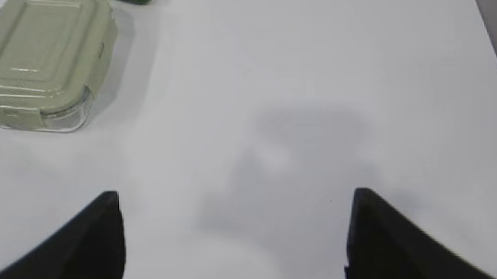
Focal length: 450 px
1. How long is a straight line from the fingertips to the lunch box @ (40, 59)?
12.6 in
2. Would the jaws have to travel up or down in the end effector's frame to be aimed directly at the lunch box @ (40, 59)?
down
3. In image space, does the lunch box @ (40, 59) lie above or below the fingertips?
above
